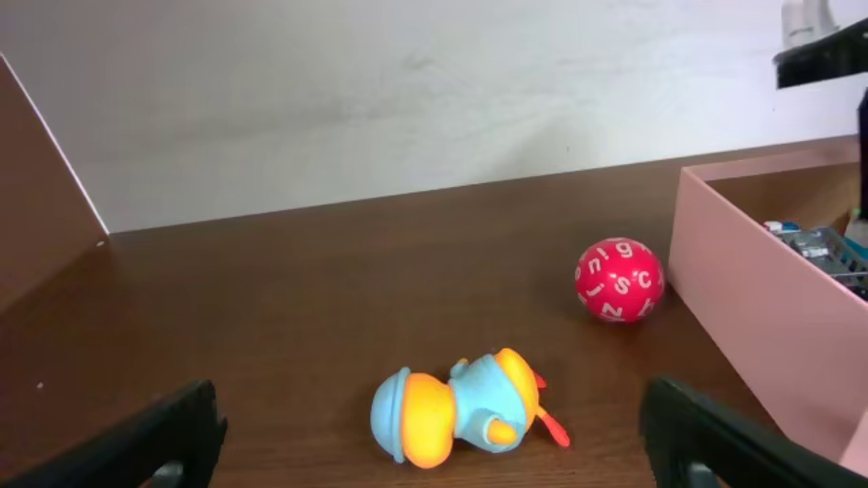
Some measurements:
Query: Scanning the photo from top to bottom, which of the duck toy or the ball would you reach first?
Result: the ball
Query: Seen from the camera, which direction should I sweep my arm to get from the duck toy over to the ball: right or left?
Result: right
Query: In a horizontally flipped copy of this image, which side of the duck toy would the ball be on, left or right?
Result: left
